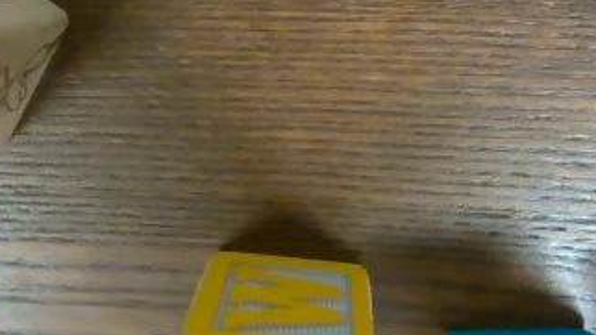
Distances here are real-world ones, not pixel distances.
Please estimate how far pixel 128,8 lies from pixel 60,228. Straight line: 1.8 in.
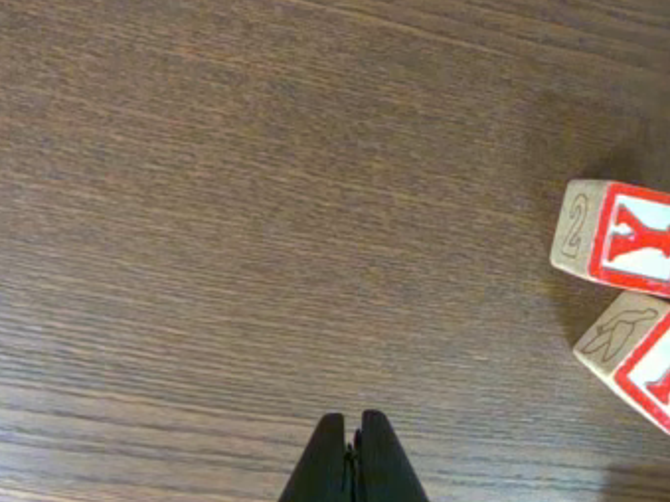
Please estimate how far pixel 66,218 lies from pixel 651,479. Straight line: 8.7 in.
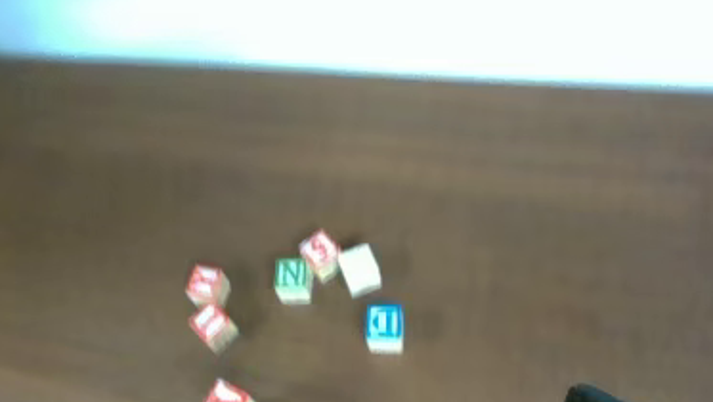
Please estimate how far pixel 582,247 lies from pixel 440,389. Straight line: 7.2 in.
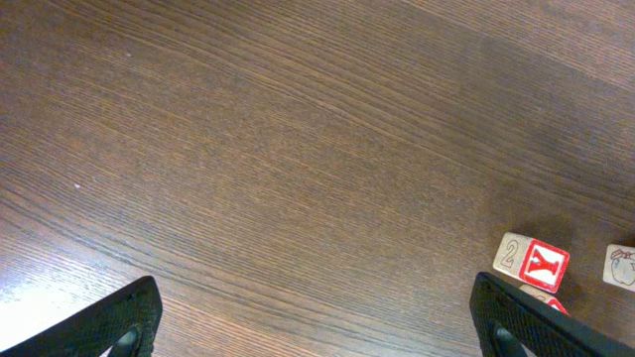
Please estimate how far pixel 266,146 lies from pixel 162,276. Straight line: 5.0 in.
